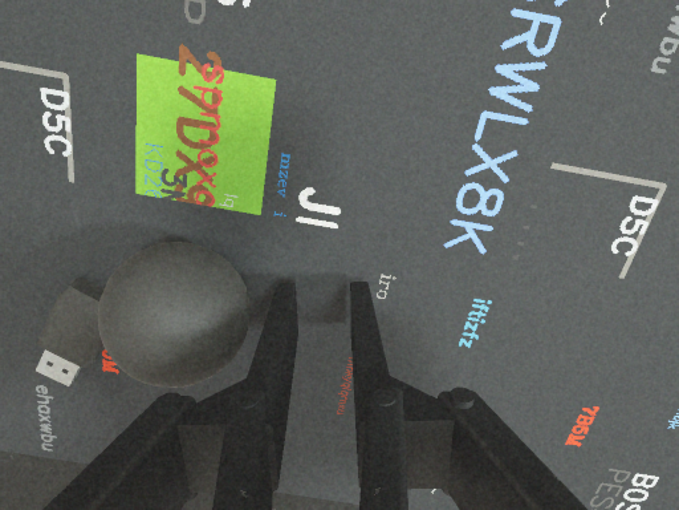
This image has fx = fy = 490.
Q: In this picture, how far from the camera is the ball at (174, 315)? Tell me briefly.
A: Roughly 11.7 cm from the viewpoint.
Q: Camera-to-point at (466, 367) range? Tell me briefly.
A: Maybe 16.4 cm.
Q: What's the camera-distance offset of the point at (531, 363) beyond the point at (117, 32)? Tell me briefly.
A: The point at (531, 363) is 3.8 cm farther back.
